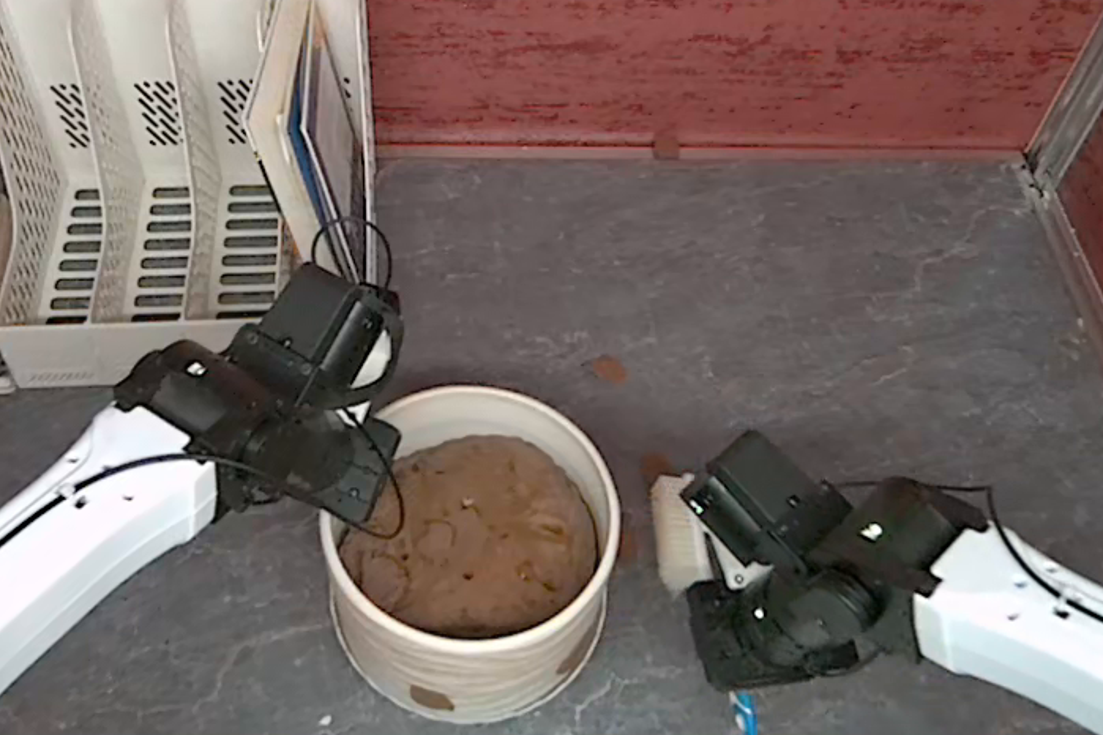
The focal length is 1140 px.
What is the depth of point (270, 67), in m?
0.960
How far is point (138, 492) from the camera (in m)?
0.520
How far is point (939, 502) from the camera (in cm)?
59.5
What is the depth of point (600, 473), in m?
0.802
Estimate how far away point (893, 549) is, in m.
0.579
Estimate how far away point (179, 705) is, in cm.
86.6
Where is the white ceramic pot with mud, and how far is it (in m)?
(471, 587), 0.808 m
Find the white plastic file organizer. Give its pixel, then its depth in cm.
(130, 208), 117.6 cm
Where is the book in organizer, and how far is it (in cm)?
(306, 128), 91.0 cm
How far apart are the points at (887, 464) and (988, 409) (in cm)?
11.9
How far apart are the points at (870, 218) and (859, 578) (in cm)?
68.9
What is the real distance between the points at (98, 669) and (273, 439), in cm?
42.3
